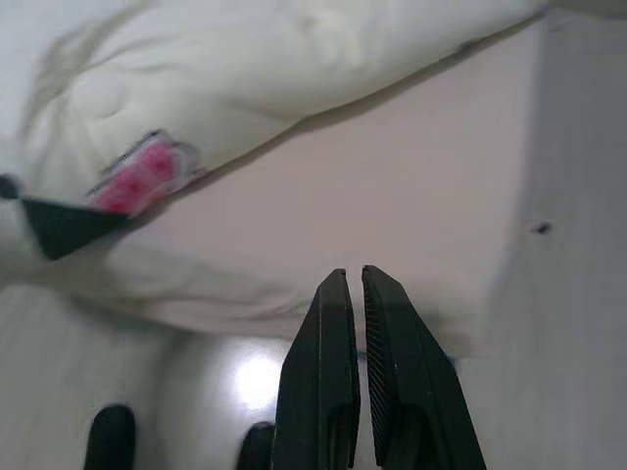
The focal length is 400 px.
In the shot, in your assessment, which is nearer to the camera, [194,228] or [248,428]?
[194,228]

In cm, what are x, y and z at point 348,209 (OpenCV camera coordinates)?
(2.7, -1.5, 32.9)

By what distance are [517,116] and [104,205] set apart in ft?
1.179

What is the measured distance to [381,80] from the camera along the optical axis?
0.327 meters

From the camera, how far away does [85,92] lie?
10.11 inches

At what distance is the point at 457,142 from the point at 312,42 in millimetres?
150

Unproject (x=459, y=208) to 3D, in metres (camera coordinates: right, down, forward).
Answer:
(0.119, -0.016, 0.326)

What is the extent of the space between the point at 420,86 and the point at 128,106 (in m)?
0.249

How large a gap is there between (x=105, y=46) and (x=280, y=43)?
118mm

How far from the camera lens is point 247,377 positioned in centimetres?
67.4

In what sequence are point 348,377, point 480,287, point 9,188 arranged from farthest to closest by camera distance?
point 480,287
point 9,188
point 348,377

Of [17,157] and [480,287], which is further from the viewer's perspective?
[480,287]

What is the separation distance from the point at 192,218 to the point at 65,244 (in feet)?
0.303

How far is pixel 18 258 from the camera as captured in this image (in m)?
0.274

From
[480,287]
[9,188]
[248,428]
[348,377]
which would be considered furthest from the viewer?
[248,428]

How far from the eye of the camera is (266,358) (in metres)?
0.683

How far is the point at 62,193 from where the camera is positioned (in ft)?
0.851

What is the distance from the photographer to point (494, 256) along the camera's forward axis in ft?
1.049

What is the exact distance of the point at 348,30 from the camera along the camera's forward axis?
305 millimetres

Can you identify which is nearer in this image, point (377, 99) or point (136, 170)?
point (136, 170)

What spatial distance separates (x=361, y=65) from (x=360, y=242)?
0.140m

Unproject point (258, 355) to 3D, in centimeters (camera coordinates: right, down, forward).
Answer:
(-9.9, 22.3, 68.6)

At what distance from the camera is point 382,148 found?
0.346 meters
